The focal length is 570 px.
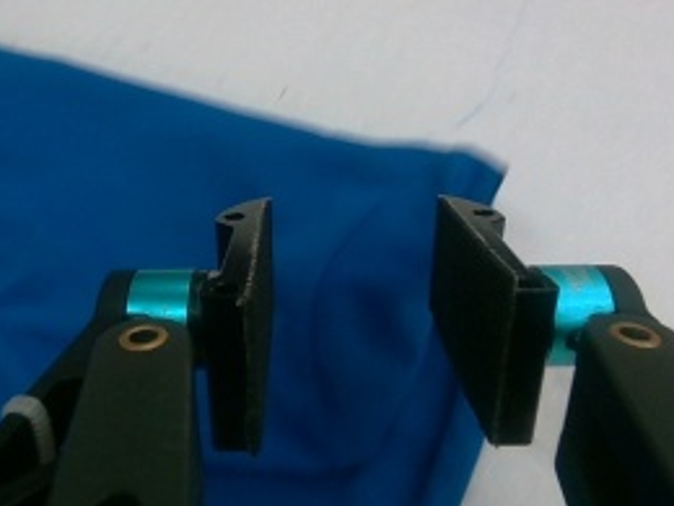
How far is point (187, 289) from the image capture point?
0.275 feet

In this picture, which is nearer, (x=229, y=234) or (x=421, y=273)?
(x=229, y=234)

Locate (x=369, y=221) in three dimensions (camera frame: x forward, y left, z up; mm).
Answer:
(178, -10, 10)

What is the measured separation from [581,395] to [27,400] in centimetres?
6.8

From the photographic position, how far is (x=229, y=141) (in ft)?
0.66

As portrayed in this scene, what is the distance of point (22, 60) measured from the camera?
9.32 inches

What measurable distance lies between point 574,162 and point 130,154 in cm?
15.5

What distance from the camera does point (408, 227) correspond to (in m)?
0.17

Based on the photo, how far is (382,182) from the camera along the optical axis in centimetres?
18.7

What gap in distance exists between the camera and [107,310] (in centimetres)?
8.0

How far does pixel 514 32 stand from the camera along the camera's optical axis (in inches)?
9.10

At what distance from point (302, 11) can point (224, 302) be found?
0.21 metres

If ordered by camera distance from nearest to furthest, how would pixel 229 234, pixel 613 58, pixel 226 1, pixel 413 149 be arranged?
pixel 229 234 < pixel 413 149 < pixel 613 58 < pixel 226 1

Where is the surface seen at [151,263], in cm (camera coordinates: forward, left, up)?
(17.8, 6.0, -0.3)

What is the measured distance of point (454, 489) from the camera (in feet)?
0.44

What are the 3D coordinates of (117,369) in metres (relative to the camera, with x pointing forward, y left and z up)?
(0.064, 0.025, -0.014)

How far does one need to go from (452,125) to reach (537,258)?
0.199 ft

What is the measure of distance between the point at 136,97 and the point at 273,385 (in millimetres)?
135

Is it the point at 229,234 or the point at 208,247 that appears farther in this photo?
the point at 208,247

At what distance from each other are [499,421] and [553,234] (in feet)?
0.33

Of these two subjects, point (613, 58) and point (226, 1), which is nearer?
point (613, 58)

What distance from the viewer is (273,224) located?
0.18 meters

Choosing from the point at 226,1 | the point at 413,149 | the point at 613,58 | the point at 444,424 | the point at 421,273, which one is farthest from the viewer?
the point at 226,1
